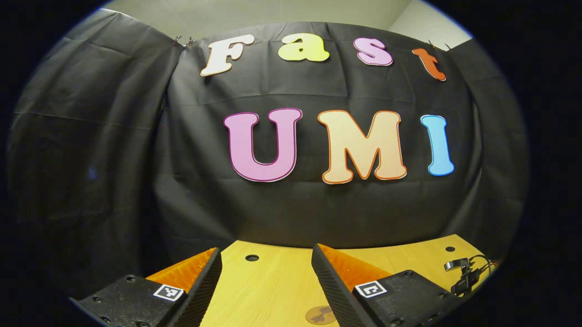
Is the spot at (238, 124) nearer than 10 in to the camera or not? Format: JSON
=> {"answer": false}
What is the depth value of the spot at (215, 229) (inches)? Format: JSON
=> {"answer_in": 26.3}
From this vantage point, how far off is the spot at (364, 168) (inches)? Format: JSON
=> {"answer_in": 24.1}
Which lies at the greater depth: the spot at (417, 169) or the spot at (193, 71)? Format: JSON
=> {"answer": "spot at (193, 71)"}
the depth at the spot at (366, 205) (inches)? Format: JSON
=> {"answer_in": 24.2}
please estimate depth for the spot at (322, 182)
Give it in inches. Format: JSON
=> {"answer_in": 24.7}
